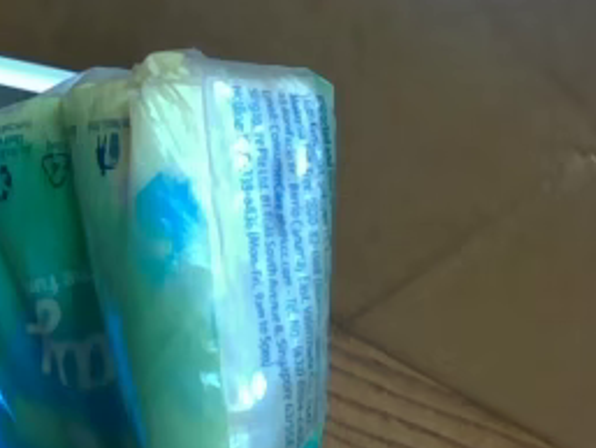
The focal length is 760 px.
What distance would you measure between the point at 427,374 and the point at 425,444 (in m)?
0.031

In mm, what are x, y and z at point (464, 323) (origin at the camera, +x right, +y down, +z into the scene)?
(60, 36, 278)

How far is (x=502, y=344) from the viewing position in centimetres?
28.2

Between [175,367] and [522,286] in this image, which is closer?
[175,367]

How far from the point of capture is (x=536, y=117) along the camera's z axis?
0.685ft

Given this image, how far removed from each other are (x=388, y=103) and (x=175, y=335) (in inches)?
6.03

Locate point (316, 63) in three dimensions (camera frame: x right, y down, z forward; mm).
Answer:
(5, -44, 210)

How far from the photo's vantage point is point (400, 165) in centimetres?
23.1

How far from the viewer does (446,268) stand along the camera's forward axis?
25.9cm

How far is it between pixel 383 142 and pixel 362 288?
2.72 inches

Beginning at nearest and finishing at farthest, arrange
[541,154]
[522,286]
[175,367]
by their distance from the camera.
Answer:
[175,367] → [541,154] → [522,286]

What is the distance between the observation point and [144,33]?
0.703 ft

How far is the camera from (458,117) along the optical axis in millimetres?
214

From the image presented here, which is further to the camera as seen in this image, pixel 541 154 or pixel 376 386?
pixel 376 386

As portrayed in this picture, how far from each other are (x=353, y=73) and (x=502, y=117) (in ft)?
0.138

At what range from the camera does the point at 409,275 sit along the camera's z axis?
264 mm

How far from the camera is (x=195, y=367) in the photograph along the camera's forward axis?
0.074 meters

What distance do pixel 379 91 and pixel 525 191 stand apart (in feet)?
0.177

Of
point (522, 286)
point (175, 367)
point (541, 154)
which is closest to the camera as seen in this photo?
point (175, 367)

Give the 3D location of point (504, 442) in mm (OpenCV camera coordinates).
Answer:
(79, 84, 295)

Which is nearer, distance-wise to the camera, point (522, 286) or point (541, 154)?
point (541, 154)

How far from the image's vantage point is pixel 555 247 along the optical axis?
0.241 metres

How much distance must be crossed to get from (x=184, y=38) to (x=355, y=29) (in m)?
0.049
